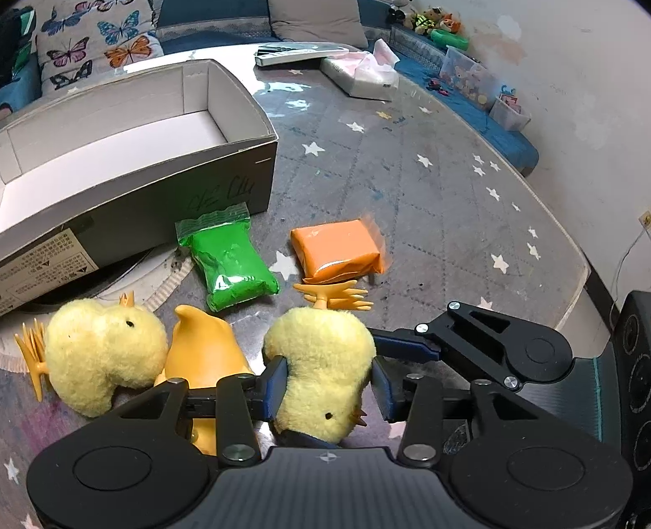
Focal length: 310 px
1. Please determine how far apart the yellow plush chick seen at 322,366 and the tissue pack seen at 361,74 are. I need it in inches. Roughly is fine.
Roughly 16 inches.
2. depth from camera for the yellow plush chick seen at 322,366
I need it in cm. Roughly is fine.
Close to 14 centimeters.
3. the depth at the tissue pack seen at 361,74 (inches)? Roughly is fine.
Looks like 16 inches.
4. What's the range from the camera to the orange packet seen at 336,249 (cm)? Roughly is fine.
Roughly 22 centimeters.
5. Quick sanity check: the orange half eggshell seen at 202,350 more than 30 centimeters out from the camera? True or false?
False
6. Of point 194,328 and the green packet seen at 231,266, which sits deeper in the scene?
The green packet seen at 231,266 is further away.
